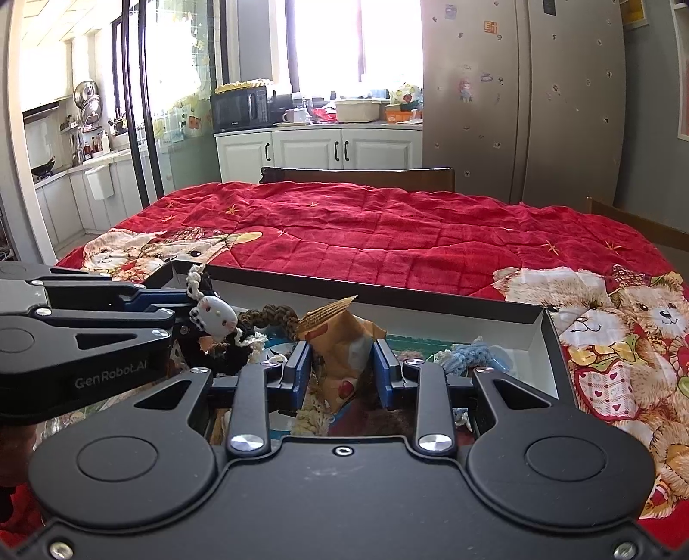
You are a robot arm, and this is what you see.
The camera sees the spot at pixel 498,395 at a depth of 0.071 m.
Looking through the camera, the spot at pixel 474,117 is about 1.096 m away.
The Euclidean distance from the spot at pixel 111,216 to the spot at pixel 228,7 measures 2.073 m.
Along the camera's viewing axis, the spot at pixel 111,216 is 2.380 m out.
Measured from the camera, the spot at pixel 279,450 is 0.055 m away.
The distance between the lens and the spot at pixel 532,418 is 0.058 m.
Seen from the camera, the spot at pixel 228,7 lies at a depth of 1.678 m.
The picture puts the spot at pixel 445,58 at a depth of 1.012 m.
